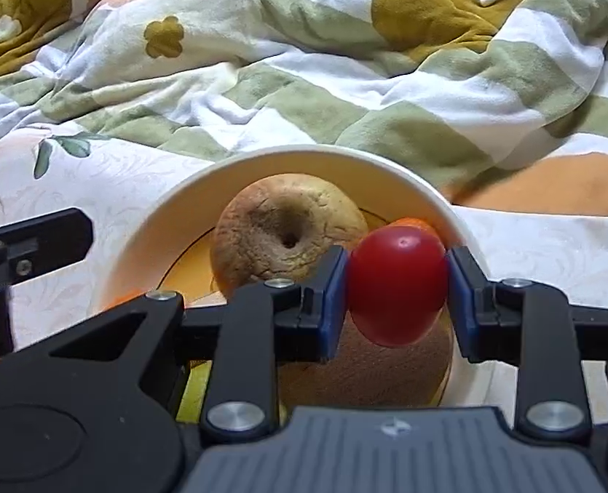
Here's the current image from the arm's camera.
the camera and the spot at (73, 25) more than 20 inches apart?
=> Yes.
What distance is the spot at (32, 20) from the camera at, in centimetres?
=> 83.8 centimetres.
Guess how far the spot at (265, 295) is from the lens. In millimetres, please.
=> 100 millimetres.
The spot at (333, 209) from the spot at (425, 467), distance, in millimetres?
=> 176 millimetres.
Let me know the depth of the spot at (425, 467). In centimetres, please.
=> 5.4 centimetres.
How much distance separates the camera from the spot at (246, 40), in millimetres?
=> 649 millimetres.
